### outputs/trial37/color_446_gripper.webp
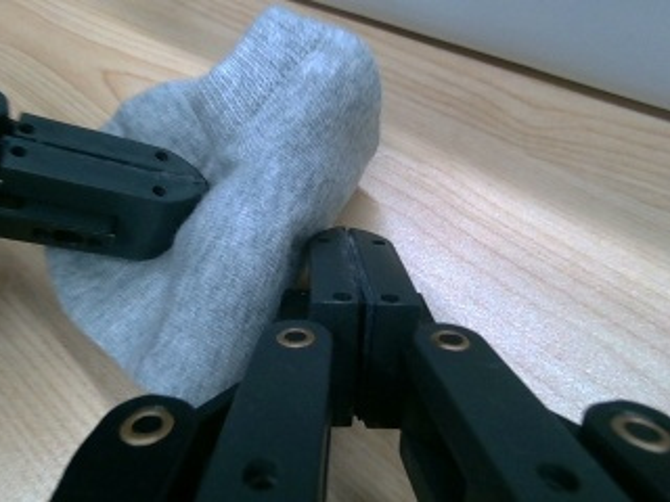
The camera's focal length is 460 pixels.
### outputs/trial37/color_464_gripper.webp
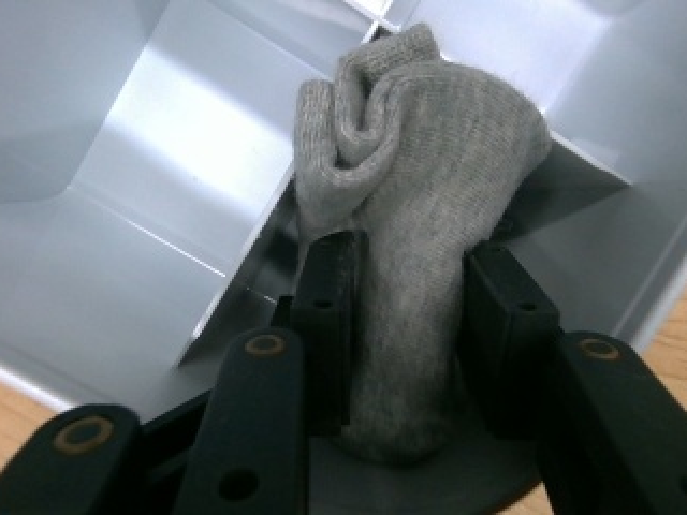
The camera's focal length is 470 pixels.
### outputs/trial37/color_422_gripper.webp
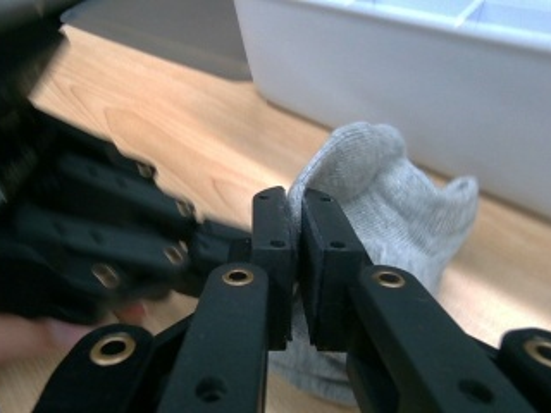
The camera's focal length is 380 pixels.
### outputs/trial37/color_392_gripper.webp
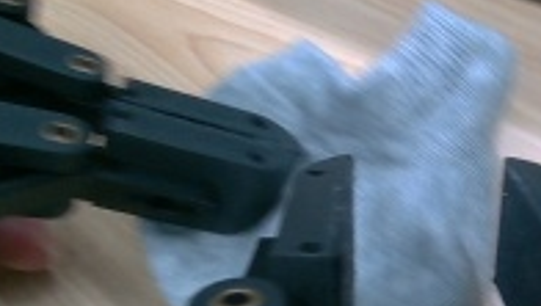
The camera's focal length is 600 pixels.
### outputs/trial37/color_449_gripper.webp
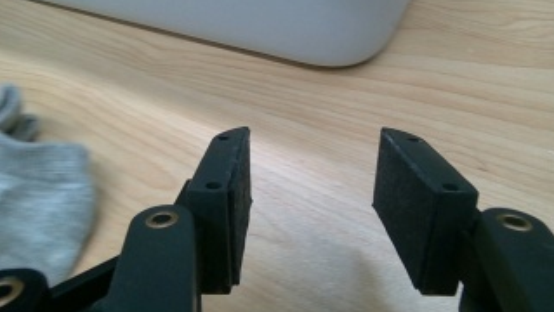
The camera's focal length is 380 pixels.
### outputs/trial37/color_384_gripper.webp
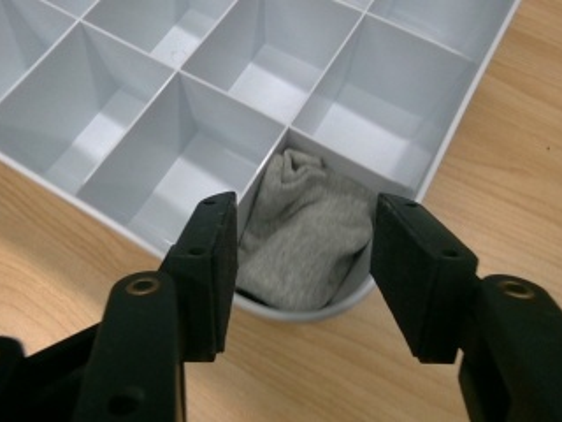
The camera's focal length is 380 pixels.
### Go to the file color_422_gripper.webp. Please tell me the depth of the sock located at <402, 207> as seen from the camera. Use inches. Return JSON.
{"value_in": 5.4}

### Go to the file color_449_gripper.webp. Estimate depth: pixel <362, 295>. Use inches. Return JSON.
{"value_in": 4.5}

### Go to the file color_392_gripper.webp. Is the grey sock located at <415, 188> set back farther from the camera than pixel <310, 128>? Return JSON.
{"value": false}

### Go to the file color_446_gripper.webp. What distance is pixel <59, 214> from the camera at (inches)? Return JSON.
{"value_in": 3.6}

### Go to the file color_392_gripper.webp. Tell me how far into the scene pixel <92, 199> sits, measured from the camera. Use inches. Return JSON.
{"value_in": 4.9}

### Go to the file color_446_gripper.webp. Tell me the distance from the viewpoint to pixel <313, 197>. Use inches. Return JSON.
{"value_in": 3.4}

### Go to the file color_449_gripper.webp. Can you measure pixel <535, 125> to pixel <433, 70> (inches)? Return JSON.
{"value_in": 1.9}

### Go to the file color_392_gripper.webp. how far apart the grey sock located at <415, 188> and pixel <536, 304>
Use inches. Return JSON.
{"value_in": 1.4}

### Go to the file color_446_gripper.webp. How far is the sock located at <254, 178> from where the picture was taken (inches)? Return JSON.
{"value_in": 3.5}

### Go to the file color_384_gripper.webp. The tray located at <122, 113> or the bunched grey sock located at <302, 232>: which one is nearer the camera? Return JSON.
{"value": "bunched grey sock"}

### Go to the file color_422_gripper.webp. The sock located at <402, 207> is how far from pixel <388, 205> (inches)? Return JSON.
{"value_in": 0.2}

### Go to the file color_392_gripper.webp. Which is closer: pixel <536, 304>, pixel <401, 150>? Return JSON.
{"value": "pixel <536, 304>"}

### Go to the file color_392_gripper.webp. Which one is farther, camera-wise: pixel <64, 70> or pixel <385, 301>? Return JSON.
{"value": "pixel <64, 70>"}

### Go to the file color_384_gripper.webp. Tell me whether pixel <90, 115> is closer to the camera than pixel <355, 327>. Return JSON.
{"value": false}

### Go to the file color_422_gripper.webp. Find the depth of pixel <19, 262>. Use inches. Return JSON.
{"value_in": 3.6}

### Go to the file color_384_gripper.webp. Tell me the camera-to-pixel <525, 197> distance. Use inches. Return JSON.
{"value_in": 8.8}

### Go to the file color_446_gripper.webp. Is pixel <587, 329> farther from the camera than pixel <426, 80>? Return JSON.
{"value": false}

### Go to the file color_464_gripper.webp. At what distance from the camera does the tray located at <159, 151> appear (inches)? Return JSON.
{"value_in": 5.5}

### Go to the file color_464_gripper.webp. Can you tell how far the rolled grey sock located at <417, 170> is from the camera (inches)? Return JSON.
{"value_in": 3.2}

